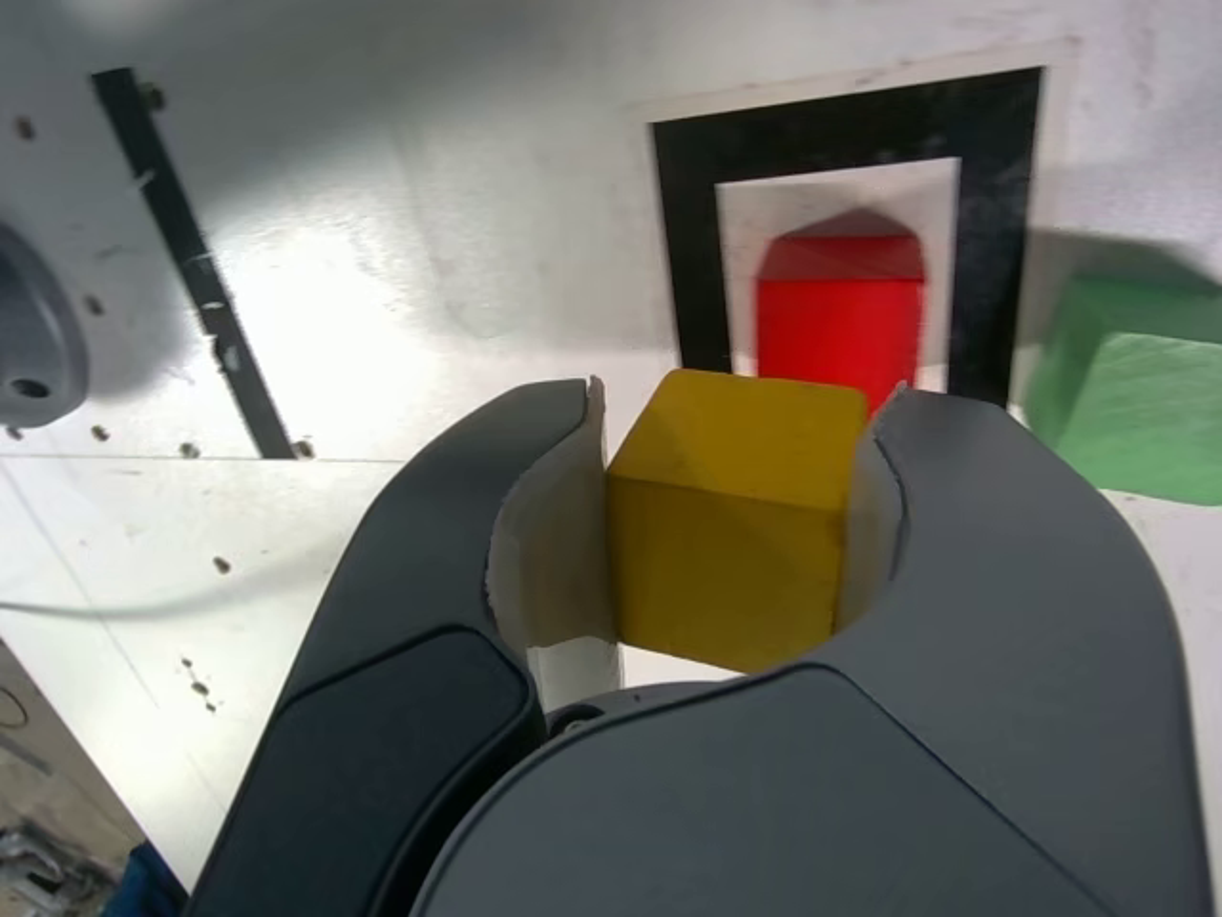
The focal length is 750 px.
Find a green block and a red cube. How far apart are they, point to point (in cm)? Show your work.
Green block: at (1127, 383), depth ≈ 16.7 cm
Red cube: at (837, 281), depth ≈ 17.7 cm
Difference across the image ≈ 6.8 cm
Depth difference = 17.7 - 16.7 = 1.0 cm
Distance = √(difference across the image² + depth difference²) = √(6.8² + 1.0²) = 6.9 cm
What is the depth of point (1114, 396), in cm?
17.0
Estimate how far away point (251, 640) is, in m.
0.394
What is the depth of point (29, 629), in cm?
46.1
